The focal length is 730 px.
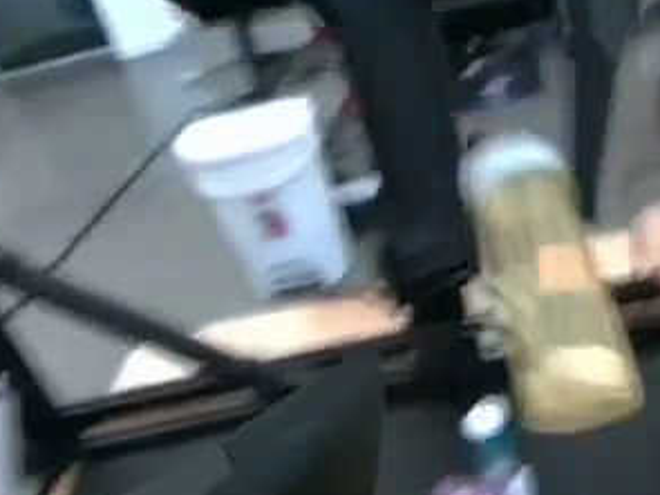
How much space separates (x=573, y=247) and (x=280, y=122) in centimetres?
225.3

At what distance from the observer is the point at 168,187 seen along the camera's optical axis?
3.88m

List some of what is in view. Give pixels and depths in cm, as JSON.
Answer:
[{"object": "yellow bottle", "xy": [540, 296], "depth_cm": 16.3}]

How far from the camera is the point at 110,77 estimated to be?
18.695 feet

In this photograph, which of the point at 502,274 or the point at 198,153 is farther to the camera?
the point at 198,153

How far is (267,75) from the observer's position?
2.63 meters

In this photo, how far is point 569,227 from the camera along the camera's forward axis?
0.544ft

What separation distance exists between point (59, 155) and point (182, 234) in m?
1.74

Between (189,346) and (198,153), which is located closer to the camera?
(189,346)

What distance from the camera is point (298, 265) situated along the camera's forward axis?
2.58m

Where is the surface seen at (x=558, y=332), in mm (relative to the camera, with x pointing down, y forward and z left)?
(19, 158, -52)

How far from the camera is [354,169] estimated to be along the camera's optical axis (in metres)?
2.92

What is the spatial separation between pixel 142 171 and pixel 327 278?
6.281ft

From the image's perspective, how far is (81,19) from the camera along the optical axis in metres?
5.24

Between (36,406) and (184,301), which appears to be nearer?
(36,406)

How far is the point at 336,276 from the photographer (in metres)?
2.64

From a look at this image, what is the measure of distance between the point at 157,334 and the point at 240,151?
177.6 centimetres

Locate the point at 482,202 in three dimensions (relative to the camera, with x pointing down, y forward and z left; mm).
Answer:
(-12, 184, -40)
